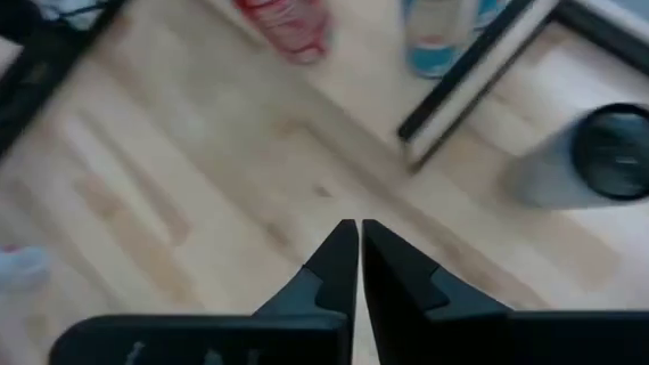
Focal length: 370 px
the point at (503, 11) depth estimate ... 0.189m
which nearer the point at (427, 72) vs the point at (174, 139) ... The point at (427, 72)
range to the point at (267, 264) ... 0.399m
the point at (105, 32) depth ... 0.486m
